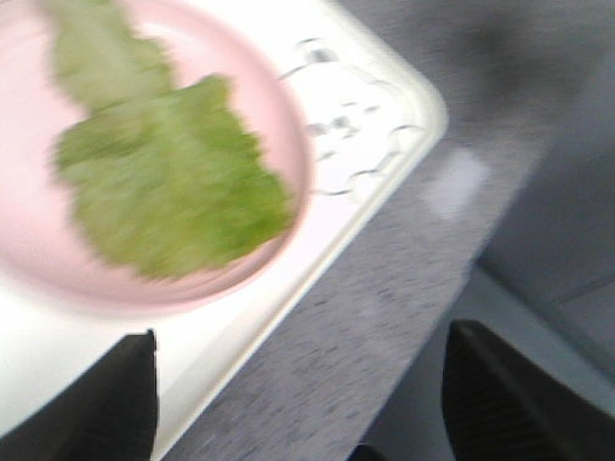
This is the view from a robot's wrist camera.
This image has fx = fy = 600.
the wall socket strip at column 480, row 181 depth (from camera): not in view
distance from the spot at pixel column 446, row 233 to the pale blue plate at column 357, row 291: no pale blue plate in this image
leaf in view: yes
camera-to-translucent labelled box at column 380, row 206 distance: not in view
